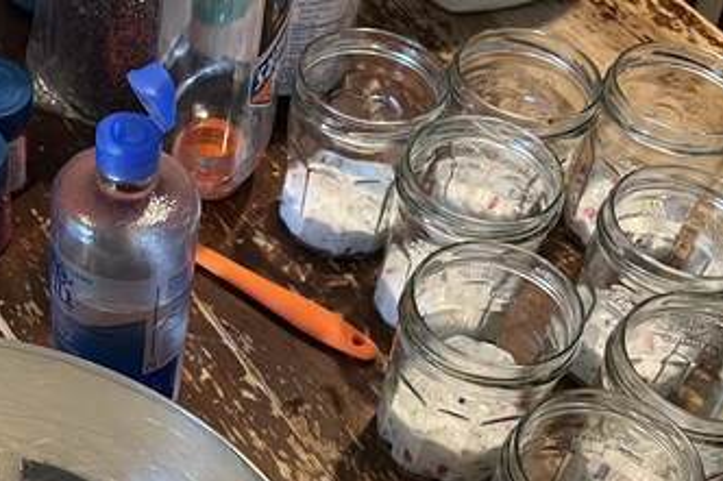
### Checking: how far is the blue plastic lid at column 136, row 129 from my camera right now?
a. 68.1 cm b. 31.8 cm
a. 68.1 cm

